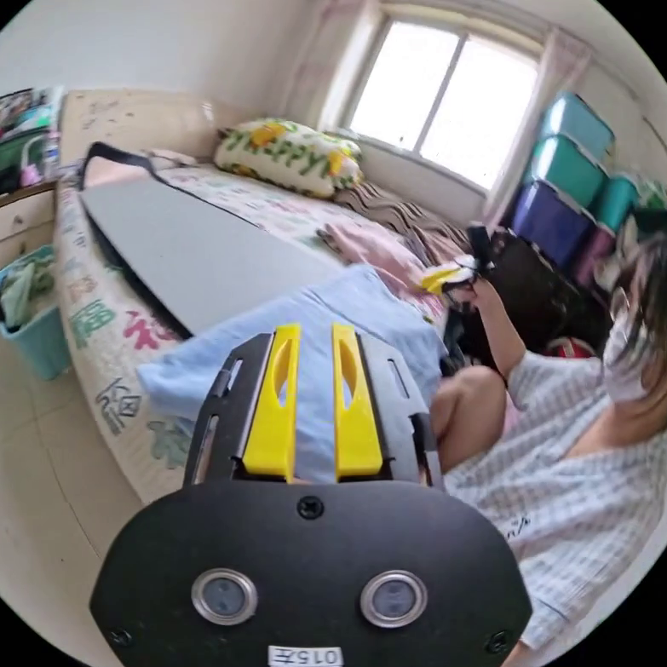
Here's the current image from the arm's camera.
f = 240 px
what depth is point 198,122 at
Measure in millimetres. 1423 millimeters
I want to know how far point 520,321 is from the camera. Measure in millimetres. 1182 millimeters
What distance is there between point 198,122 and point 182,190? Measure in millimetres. 1337 millimeters
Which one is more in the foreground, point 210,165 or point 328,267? point 328,267
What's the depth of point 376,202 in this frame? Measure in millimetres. 1619 millimeters
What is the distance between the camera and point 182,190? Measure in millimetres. 962 millimeters
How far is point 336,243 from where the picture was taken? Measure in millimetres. 898 millimeters
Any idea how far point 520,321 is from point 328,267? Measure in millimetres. 1227 millimeters
